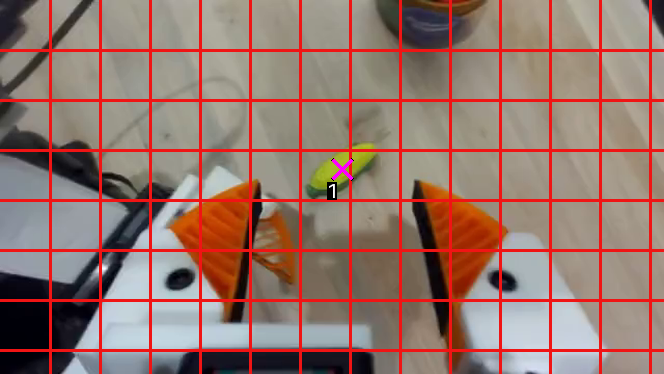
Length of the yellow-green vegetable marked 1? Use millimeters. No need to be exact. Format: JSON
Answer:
{"value_mm": 96}
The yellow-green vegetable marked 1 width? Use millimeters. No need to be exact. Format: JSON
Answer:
{"value_mm": 36}
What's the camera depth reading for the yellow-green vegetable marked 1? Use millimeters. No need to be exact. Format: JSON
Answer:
{"value_mm": 421}
